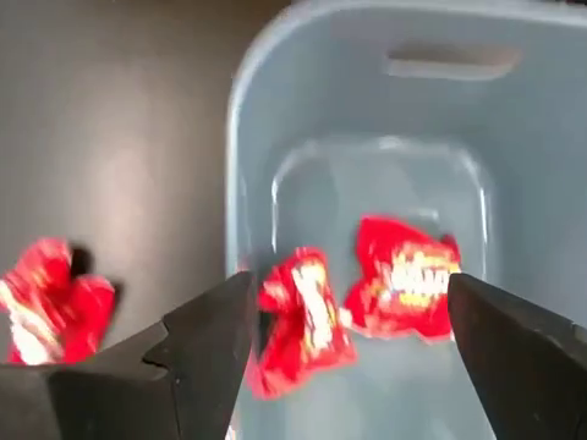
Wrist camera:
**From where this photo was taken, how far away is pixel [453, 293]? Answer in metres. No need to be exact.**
0.10 m

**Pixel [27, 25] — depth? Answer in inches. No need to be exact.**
9 in

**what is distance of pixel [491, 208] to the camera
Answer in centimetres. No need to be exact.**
25 cm

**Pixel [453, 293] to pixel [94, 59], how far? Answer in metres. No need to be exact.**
0.22 m

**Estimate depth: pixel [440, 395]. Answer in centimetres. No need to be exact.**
24 cm

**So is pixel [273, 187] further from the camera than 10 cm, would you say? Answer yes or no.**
yes

